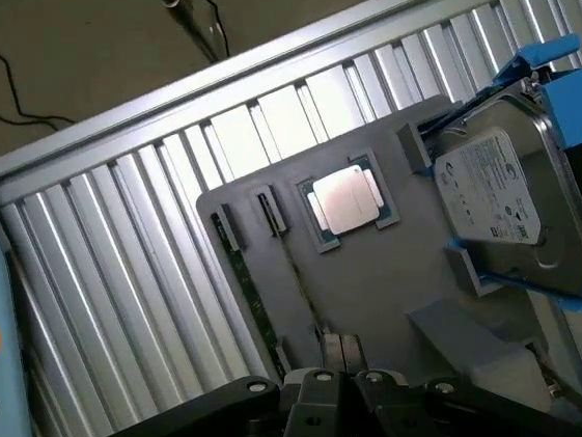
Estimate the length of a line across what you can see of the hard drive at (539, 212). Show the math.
Physical size ≈ 9.9 cm
Opposite edges: (487, 99), (577, 295)
Apparent size = √((577 − 487)² + (295 − 99)²) = 216 px
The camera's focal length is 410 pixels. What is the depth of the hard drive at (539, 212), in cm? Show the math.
Depth = focal length × physical size ÷ apparent size = 410 × 9.9 ÷ 216 = 18.8 cm
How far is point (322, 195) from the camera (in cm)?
29.4
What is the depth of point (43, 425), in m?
0.328
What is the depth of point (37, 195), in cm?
31.9
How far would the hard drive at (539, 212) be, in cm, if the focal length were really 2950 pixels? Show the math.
Depth = focal length × physical size ÷ apparent size = 2950 × 9.9 ÷ 216 = 135.2 cm
